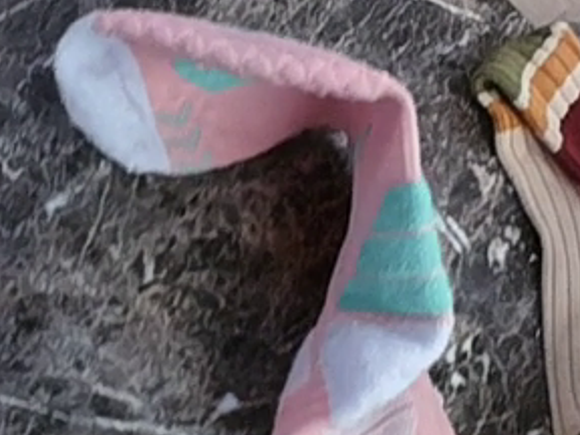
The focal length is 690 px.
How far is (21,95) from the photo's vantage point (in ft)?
0.80

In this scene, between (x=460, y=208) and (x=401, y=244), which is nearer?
(x=401, y=244)

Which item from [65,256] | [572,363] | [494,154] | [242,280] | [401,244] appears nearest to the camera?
[401,244]

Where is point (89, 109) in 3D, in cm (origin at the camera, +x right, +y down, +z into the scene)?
(-6.6, -3.6, 22.1)

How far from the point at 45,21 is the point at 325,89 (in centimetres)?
12.4

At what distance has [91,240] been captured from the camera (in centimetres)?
23.6

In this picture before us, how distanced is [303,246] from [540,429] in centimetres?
13.7

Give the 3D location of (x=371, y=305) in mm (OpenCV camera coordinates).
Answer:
(25, 27, 213)

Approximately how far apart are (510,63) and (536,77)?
1.8 cm

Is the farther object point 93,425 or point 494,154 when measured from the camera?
point 494,154

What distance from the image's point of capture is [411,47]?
32.8 centimetres

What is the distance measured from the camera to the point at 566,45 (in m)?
0.33

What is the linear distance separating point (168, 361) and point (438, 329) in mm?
93

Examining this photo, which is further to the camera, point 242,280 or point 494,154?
point 494,154

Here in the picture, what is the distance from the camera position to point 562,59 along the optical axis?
1.076 feet

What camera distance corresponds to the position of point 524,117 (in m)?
0.32

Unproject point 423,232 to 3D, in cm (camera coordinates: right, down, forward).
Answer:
(4.0, 0.5, 20.3)

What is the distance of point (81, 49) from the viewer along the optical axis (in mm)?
209

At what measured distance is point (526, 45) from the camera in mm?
331

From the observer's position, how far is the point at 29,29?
253mm

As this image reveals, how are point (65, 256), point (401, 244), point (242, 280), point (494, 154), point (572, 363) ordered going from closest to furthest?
point (401, 244) → point (65, 256) → point (242, 280) → point (572, 363) → point (494, 154)

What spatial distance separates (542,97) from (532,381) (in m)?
0.14

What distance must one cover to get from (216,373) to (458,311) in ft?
0.36
